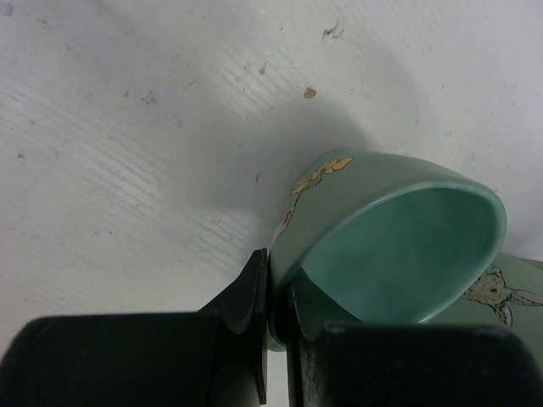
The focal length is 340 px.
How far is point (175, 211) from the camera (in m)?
0.162
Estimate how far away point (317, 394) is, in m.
0.042
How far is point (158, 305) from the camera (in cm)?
18.2
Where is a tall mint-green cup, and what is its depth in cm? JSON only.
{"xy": [393, 233], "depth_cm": 16.0}
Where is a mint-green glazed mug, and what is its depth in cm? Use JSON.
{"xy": [504, 297], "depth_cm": 18.4}
